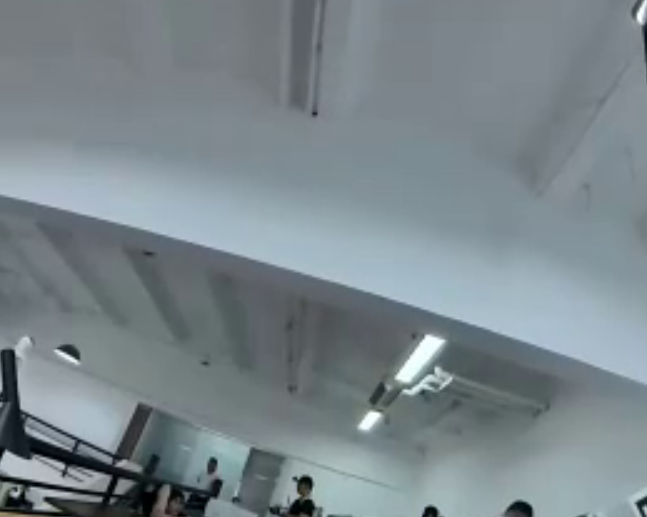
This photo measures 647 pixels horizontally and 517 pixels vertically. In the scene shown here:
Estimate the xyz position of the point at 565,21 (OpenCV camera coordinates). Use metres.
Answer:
(1.235, -1.286, 1.672)

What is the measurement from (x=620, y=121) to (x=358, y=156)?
5.015ft

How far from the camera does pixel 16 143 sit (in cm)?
227.3

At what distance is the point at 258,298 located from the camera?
497.9 centimetres

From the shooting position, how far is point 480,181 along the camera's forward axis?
226.4 cm

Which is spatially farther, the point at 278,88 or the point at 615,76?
the point at 278,88

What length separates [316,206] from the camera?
6.577 feet

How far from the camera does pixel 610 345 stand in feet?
5.371

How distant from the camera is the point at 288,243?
1.834 metres

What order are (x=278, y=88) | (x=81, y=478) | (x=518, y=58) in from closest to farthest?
(x=518, y=58)
(x=278, y=88)
(x=81, y=478)

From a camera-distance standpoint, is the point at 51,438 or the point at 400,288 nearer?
the point at 400,288

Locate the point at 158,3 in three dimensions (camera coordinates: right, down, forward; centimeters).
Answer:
(-113.3, -184.3, 237.8)

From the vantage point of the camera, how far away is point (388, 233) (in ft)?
6.330

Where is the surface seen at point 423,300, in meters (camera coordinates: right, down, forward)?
(0.461, 0.189, 1.693)

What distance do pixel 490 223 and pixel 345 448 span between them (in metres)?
5.681

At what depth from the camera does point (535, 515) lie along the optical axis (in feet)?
9.355

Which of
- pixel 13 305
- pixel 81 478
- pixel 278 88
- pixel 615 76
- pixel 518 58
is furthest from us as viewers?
pixel 13 305

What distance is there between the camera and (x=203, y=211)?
6.321 ft

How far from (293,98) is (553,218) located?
181.6 cm

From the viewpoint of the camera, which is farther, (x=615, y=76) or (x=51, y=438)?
(x=51, y=438)

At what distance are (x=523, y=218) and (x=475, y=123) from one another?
2.262ft

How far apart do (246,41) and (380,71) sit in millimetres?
948

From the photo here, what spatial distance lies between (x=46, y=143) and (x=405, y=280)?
2.522 m
